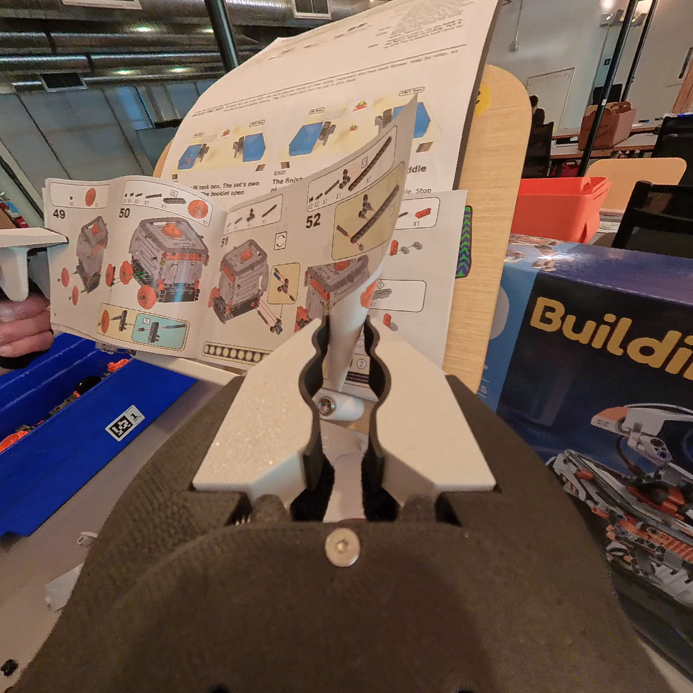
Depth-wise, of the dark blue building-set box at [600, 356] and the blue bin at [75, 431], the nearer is the dark blue building-set box.
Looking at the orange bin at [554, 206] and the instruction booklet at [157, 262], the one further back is the orange bin.
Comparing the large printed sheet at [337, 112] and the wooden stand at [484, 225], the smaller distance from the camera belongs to the wooden stand.
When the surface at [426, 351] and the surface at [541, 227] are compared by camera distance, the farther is the surface at [541, 227].
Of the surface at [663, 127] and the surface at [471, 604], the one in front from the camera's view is the surface at [471, 604].
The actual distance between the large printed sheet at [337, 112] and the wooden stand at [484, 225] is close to 5.5 in.
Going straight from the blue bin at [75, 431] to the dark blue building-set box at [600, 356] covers 19.0 in.
